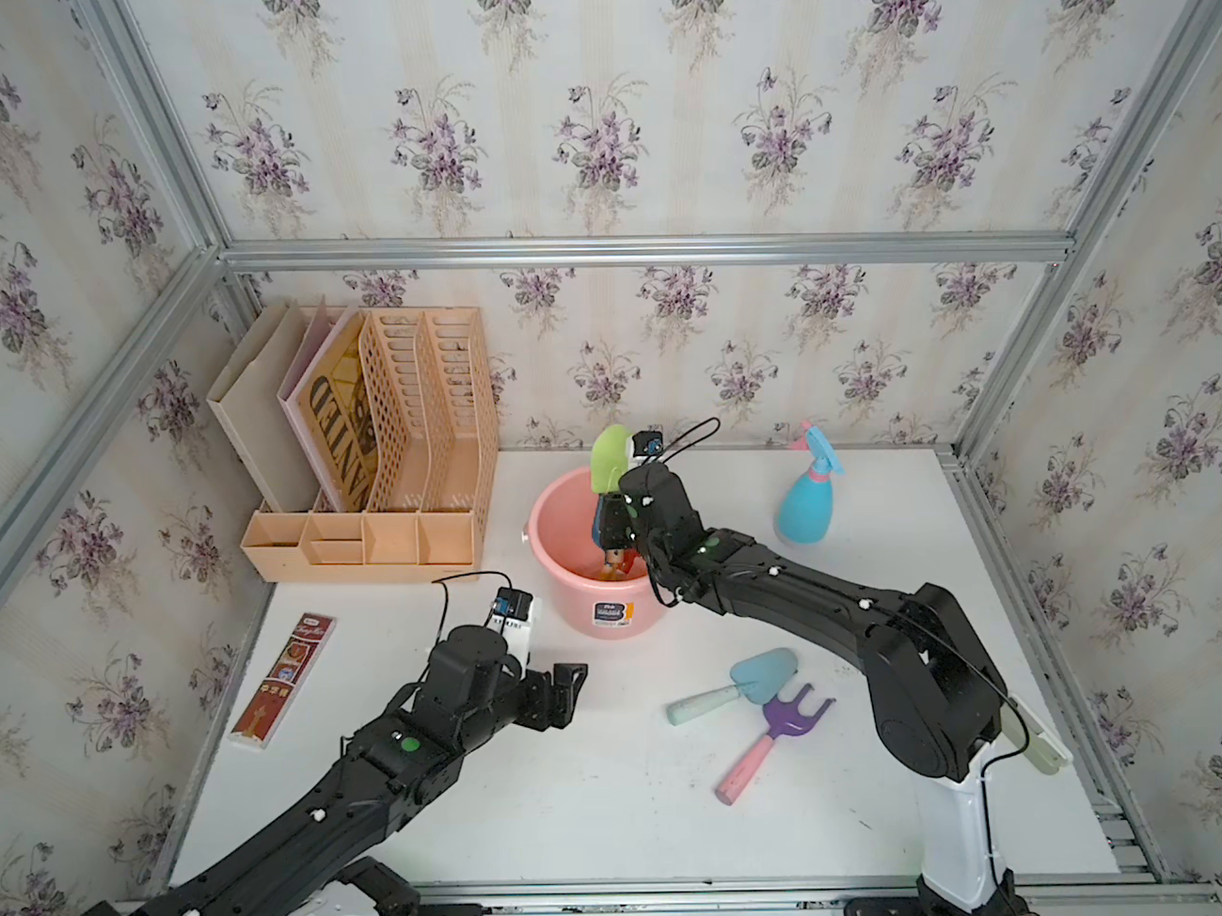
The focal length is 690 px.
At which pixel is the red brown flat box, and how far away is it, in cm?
(300, 650), 95.8 cm
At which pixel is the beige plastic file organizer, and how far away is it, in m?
(427, 420), 1.079 m
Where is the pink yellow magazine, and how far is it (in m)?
(326, 395), 0.940 m
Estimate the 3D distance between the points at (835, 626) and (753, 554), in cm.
13.5
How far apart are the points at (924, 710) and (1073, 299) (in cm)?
80.6
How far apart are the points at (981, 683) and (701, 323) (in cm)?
72.0
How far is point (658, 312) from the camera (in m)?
1.08
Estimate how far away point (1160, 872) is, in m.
0.84
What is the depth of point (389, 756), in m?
0.58
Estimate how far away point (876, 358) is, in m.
1.15
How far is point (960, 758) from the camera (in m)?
0.53
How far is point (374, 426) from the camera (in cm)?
106.2
